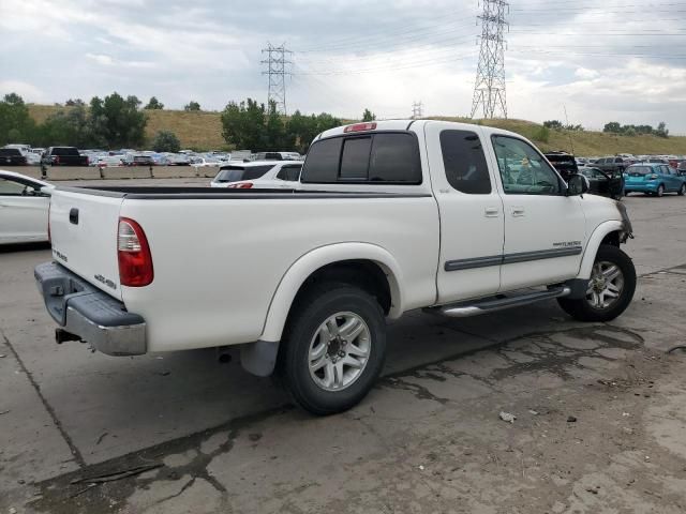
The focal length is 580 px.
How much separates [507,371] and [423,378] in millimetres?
725

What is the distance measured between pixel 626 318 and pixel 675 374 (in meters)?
1.70

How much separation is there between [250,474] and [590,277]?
400 centimetres

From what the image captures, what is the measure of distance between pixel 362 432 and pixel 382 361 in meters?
0.58

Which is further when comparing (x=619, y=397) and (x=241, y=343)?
(x=619, y=397)

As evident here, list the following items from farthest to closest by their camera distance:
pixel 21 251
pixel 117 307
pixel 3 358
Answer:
pixel 21 251 → pixel 3 358 → pixel 117 307

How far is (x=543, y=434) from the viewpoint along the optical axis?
3.60 metres

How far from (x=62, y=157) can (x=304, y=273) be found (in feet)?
142

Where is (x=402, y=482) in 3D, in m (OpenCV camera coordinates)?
(0.31, 1.19, 3.06)

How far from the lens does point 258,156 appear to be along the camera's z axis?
46125 millimetres

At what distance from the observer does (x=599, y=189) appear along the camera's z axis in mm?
21656

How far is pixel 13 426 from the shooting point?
369cm

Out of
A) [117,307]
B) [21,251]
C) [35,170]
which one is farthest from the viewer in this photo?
[35,170]

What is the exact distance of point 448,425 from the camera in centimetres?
372

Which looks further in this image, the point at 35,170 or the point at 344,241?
the point at 35,170

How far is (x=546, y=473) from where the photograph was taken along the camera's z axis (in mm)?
3135

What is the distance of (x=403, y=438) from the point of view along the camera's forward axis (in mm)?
3545

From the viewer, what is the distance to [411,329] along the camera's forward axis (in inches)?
231

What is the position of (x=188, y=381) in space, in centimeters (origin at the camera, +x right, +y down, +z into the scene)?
(-120, 96, 448)

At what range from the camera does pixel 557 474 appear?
10.3 ft

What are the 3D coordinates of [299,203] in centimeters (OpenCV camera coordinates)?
(-26, -32, 347)

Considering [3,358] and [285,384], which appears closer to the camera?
[285,384]

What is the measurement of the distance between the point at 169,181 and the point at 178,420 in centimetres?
3331
